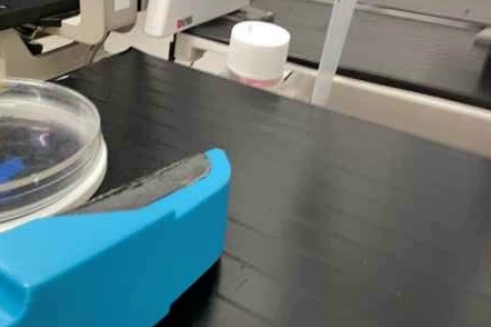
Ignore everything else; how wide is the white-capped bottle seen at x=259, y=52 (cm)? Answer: It's about 4 centimetres across.
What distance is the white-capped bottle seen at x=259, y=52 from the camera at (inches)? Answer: Approximately 13 inches.
